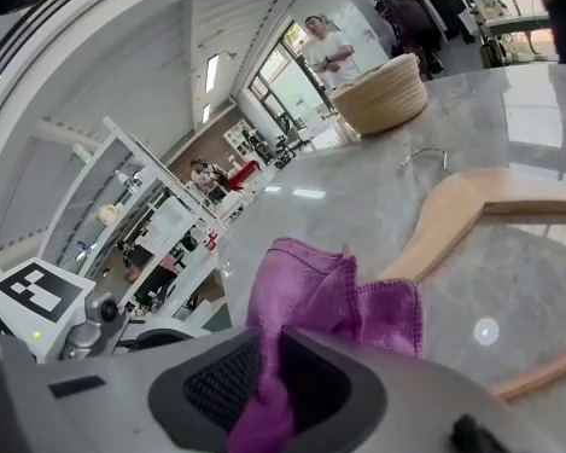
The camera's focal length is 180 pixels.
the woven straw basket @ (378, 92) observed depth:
22.8 centimeters
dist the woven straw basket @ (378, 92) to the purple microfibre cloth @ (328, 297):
30.3 centimeters
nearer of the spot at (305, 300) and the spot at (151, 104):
The spot at (305, 300)
